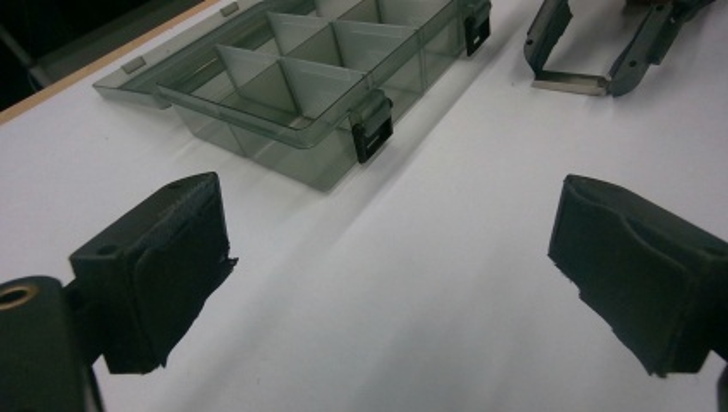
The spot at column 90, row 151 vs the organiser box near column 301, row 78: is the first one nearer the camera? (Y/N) N
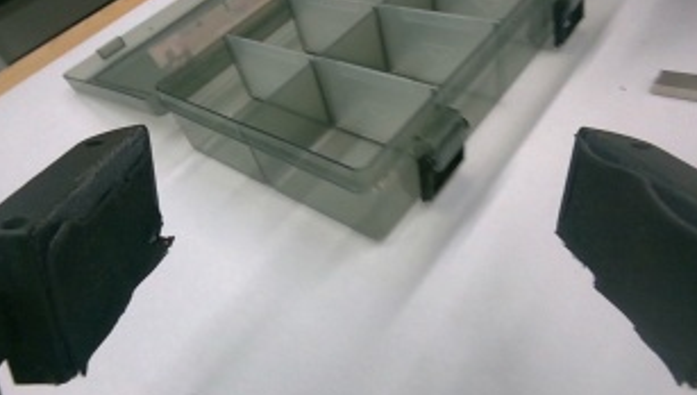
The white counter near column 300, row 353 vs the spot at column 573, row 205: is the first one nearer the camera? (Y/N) N
